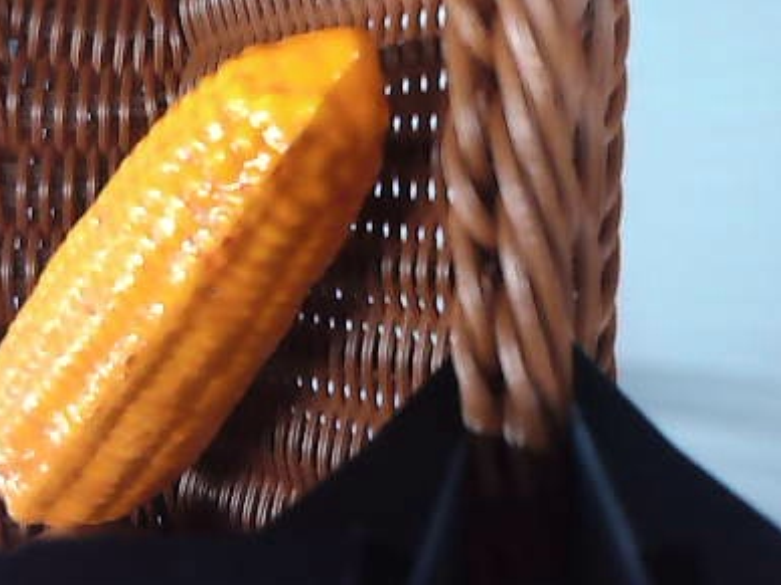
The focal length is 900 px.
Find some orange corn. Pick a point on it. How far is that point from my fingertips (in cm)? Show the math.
Where the fingertips would meet: at (524, 405), depth ≈ 12.3 cm
Orange corn: at (172, 290), depth ≈ 17.0 cm
Forward = object depth - fingertip depth = 17.0 - 12.3 = 4.7 cm
Right of the fingertips ≈ -6.6 cm
Down from the fingertips ≈ -1.0 cm
Distance = sqrt(forward^2 + right^2 + down^2) = sqrt(4.7^2 + (-6.6)^2 + (-1.0)^2) = 8.2 cm
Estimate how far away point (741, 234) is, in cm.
30.9
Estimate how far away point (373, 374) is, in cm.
20.3
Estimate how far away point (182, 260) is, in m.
0.169
